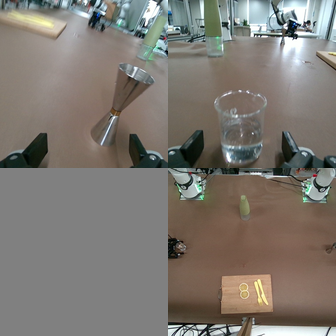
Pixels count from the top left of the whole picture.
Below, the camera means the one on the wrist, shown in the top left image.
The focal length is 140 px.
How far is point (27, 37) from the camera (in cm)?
46.2
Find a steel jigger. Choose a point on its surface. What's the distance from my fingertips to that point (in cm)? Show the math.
Where the fingertips would meet: at (89, 136), depth ≈ 16.4 cm
Steel jigger: at (123, 99), depth ≈ 17.2 cm
Ahead = object depth − fingertip depth = 17.2 − 16.4 = 0.8 cm
Right of the fingertips ≈ 4.2 cm
Down from the fingertips ≈ -4.2 cm
Distance = √(ahead² + right² + down²) = √(0.8² + 4.2² + (-4.2)²) = 6.0 cm
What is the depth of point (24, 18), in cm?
57.8
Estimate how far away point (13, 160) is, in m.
0.099
